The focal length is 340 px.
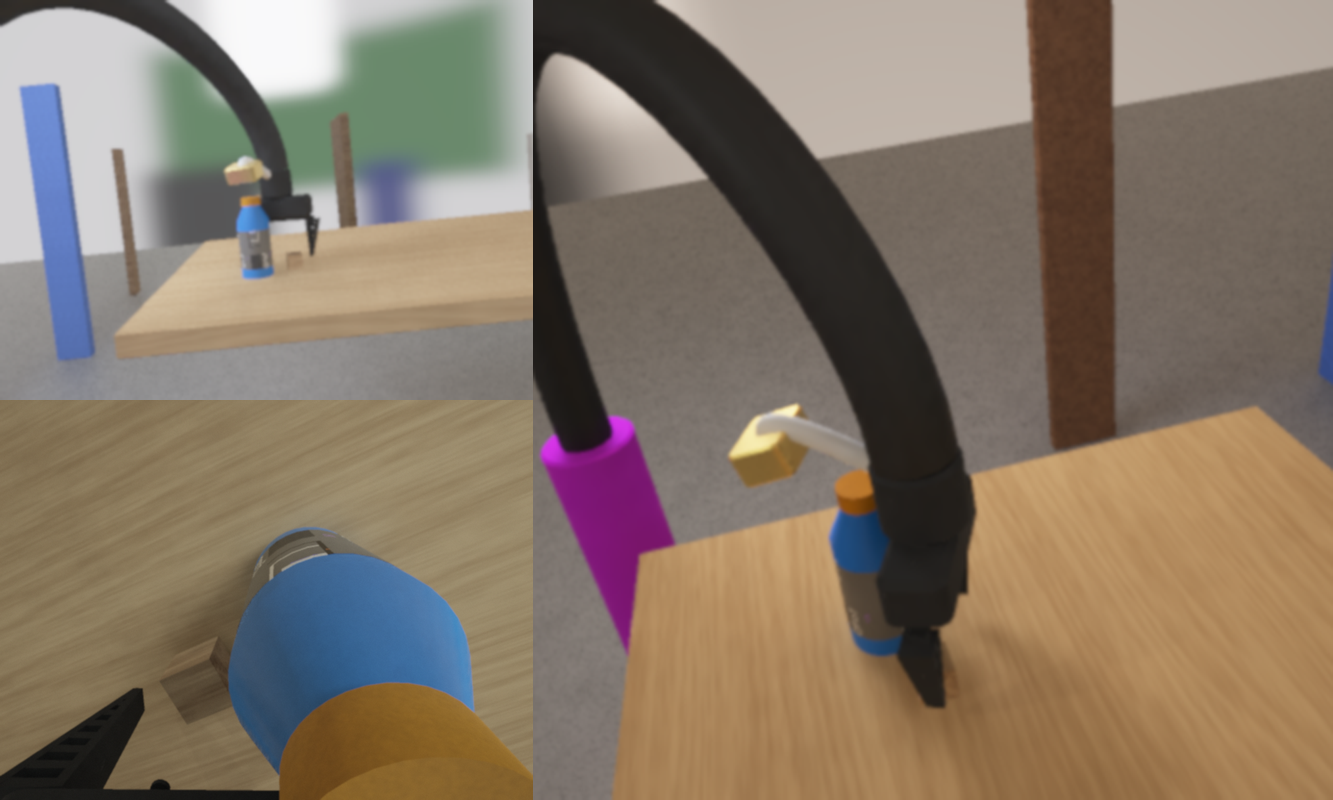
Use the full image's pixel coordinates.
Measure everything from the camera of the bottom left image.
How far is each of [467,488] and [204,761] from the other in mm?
186

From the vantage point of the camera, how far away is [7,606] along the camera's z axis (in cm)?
16.2

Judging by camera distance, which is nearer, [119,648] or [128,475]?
[128,475]

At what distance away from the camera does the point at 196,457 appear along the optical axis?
141 mm

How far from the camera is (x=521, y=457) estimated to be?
13.8 cm

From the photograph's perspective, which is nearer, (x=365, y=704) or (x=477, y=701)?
(x=365, y=704)

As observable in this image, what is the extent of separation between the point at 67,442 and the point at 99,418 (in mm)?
18

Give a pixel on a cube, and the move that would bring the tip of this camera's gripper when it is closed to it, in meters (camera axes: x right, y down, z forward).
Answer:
(199, 680), offset (-0.019, -0.011, -0.010)

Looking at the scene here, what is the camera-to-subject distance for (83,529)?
0.495 feet

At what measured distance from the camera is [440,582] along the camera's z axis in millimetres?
154

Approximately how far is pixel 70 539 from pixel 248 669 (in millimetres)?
130

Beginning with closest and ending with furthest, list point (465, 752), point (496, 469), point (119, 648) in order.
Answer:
point (465, 752)
point (496, 469)
point (119, 648)

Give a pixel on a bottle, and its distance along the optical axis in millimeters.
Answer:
(347, 642), 51 millimeters

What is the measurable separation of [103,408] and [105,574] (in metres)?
0.069

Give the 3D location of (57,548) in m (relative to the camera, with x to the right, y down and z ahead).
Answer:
(-0.095, -0.023, 0.153)

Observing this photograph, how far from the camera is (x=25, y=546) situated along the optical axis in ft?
0.504

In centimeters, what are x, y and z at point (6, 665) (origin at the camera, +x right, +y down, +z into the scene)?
(-13.3, 3.3, 17.1)

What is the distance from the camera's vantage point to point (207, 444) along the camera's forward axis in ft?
0.458

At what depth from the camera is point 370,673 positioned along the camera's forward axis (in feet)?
0.154
